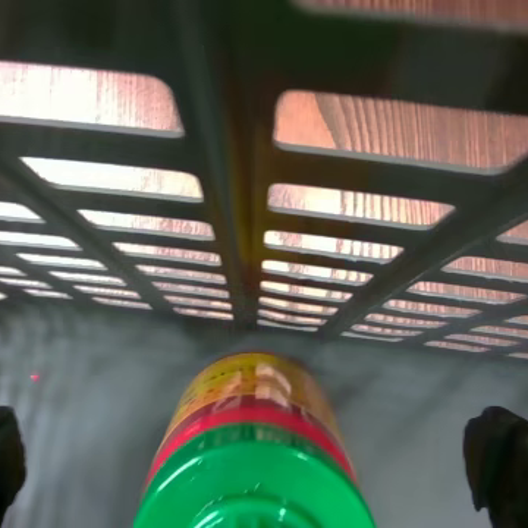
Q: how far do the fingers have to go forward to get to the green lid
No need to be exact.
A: 6 millimeters
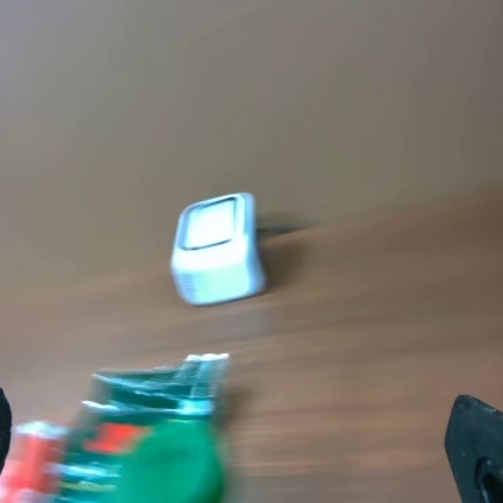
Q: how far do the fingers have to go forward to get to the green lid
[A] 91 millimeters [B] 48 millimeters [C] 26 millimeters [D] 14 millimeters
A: A
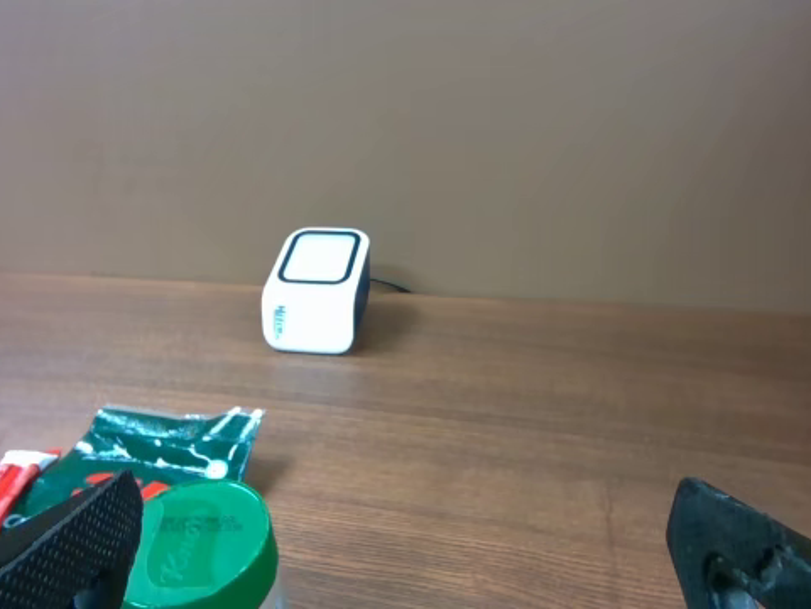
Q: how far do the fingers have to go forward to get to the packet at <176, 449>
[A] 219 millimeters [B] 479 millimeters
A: A
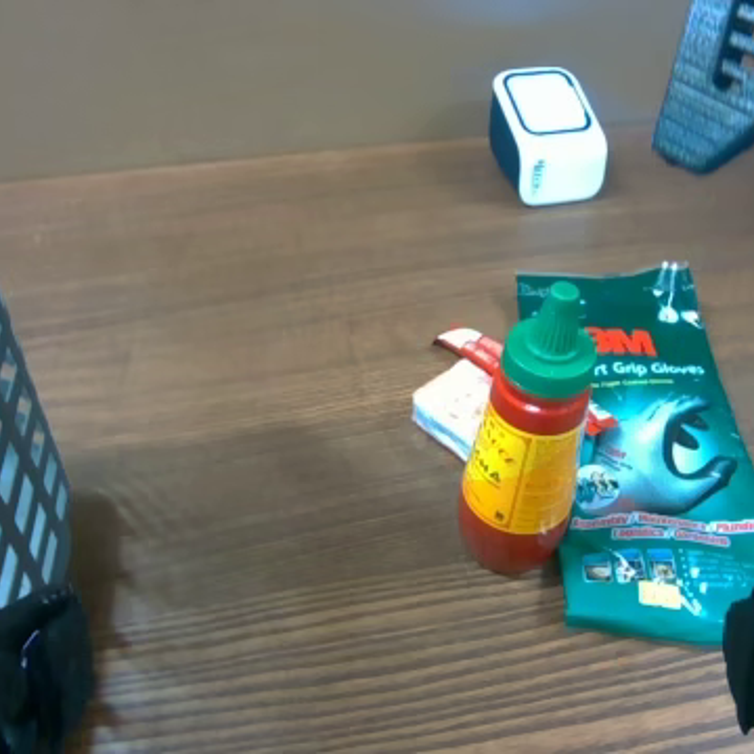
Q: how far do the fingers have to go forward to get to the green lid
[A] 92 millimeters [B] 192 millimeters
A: B
